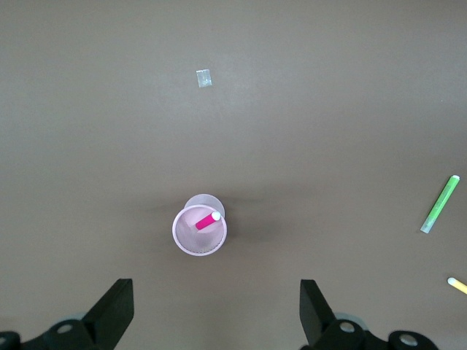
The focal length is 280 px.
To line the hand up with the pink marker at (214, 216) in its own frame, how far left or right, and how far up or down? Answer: left: 0.9 in, then down: 1.0 in
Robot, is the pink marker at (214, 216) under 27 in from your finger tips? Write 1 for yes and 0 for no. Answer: 1
